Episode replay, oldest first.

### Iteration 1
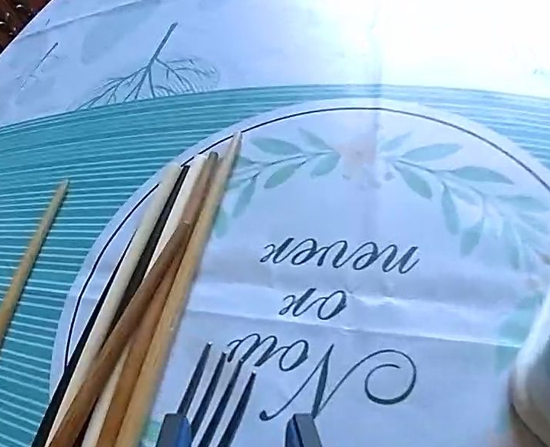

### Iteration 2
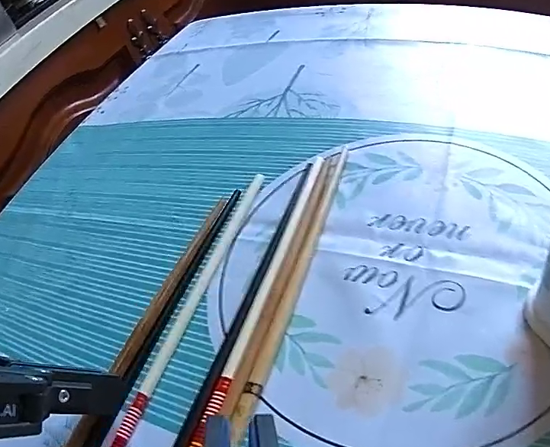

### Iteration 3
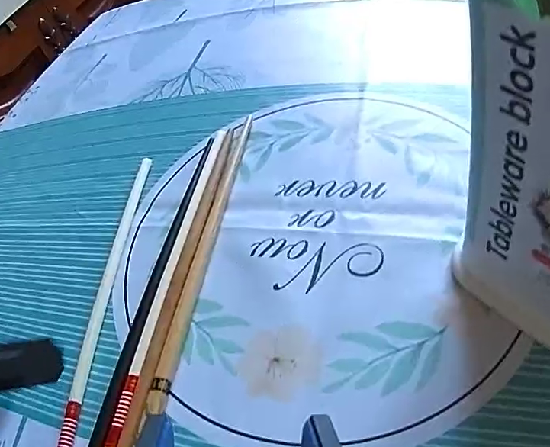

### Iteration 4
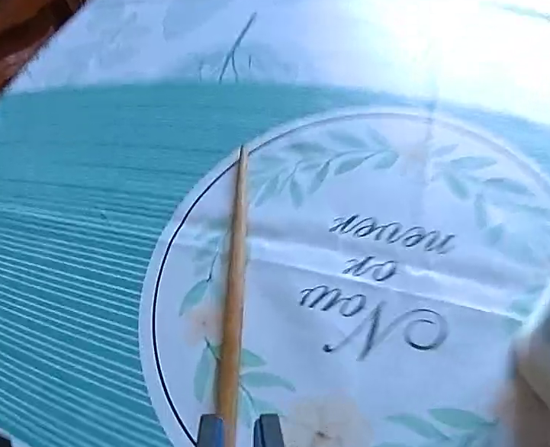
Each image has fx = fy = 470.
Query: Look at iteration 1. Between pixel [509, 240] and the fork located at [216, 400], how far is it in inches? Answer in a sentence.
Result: Measured point to point, the fork located at [216, 400] and pixel [509, 240] are 4.3 inches apart.
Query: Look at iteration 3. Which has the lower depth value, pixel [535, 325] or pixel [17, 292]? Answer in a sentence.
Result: From the camera's viewpoint, the closer of pixel [535, 325] and pixel [17, 292] is pixel [535, 325].
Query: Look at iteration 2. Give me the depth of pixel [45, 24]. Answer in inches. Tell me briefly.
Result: Pixel [45, 24] is at a depth of 18.6 inches.
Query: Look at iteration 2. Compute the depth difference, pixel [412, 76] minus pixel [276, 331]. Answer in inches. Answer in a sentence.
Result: The offset in depth of pixel [412, 76] relative to pixel [276, 331] is 5.3 inches.
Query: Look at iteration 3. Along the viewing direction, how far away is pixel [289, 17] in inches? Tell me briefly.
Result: The camera sees pixel [289, 17] at a depth of 14.3 inches.
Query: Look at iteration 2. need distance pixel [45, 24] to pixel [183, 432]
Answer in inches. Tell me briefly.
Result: The straight-line distance between pixel [45, 24] and pixel [183, 432] is 19.6 inches.
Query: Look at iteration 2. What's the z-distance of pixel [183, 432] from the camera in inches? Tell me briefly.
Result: The camera sees pixel [183, 432] at a depth of 7.0 inches.
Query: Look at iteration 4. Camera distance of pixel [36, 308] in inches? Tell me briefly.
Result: The depth of pixel [36, 308] is 8.2 inches.
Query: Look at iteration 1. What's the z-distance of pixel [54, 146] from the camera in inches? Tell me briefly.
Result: Pixel [54, 146] sits 9.6 inches from the camera.
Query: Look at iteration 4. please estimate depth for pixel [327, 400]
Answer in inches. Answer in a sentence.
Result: From where the picture was taken, pixel [327, 400] is about 6.2 inches away.
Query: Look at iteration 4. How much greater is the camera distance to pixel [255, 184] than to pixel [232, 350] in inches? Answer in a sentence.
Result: Pixel [255, 184] is more remote from the camera than pixel [232, 350] by 2.0 inches.
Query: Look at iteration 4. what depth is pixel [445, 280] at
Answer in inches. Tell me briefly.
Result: The distance from the camera to pixel [445, 280] is 6.9 inches.
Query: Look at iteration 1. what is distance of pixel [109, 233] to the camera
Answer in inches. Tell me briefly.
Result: Pixel [109, 233] sits 7.4 inches from the camera.
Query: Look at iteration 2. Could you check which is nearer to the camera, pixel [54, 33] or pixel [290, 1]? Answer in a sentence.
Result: In the depth comparison of pixel [54, 33] and pixel [290, 1], the closer one is pixel [54, 33].
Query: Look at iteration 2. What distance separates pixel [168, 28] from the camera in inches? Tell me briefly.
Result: In camera coordinates, pixel [168, 28] has a depth of 26.9 inches.
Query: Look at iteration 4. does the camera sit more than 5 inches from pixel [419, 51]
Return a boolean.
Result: true
